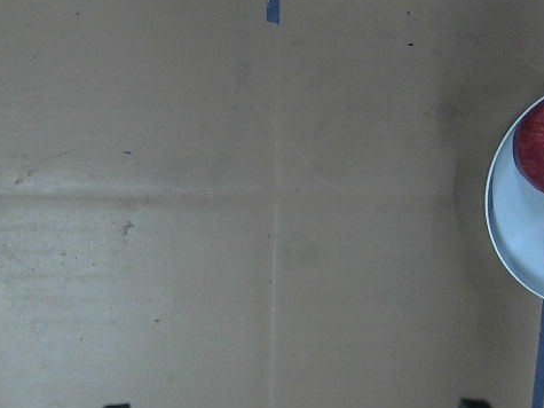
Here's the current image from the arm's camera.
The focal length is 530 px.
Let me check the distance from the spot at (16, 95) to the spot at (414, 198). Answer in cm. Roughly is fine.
Close to 33 centimetres.
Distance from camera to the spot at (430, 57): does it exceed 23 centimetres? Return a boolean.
true
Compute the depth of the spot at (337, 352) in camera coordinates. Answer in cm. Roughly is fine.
About 45 centimetres from the camera.
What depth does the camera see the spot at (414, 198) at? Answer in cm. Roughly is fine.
43 centimetres.
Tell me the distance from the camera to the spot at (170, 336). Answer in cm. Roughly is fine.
I'd estimate 44 centimetres.
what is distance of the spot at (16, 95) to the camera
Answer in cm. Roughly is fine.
Looks like 41 centimetres.
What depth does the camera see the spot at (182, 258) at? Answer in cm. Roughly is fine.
Looks like 43 centimetres.
